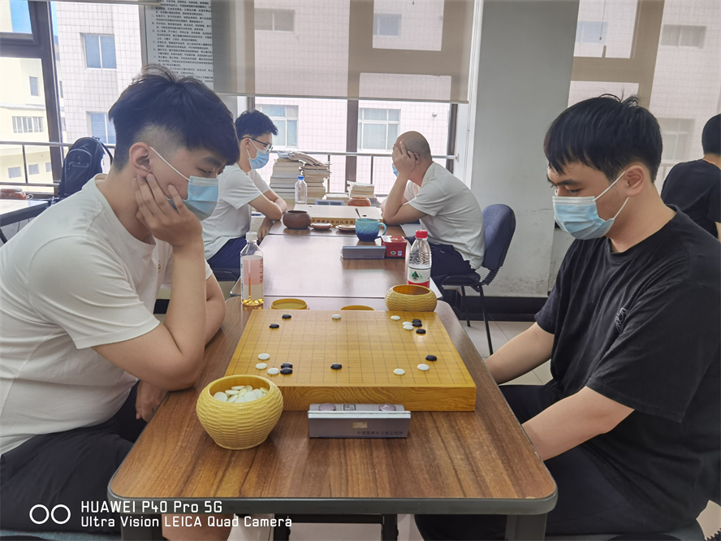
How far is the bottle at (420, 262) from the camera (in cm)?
159.5
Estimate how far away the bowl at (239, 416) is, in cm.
90.6
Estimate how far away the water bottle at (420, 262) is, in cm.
159.5
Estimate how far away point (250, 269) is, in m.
1.552
